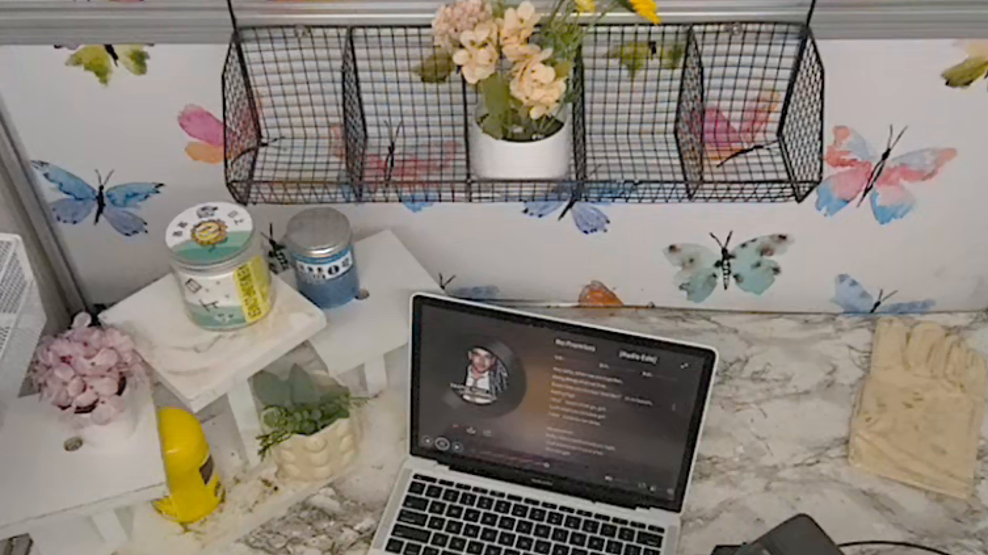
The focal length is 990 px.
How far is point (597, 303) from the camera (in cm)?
127.6
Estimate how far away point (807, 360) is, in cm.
119.2
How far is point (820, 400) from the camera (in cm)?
115.2
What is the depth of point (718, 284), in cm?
124.1
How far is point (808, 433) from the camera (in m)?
1.12
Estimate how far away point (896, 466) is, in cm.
108.3
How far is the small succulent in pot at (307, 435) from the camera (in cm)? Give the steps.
Actual size: about 10.7 cm
Edges: (256, 435), (358, 435)
Size in the image = 358 - 256 = 102 px
Depth = focal length * actual size / size in the image = 990 * 10.7 / 102 = 103.9 cm
